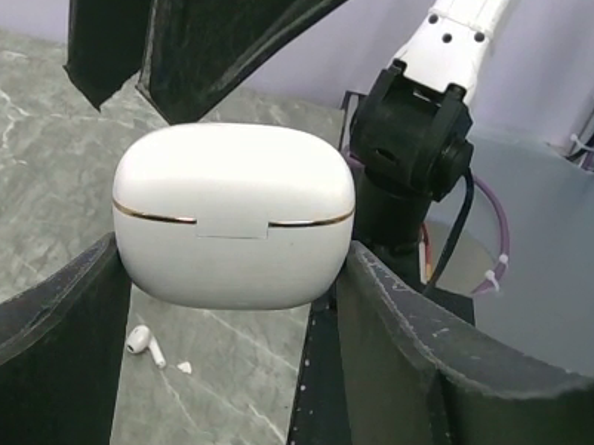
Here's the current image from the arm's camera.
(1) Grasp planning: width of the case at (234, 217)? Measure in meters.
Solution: 0.051 m.
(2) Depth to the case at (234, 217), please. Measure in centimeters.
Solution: 11.9 cm.
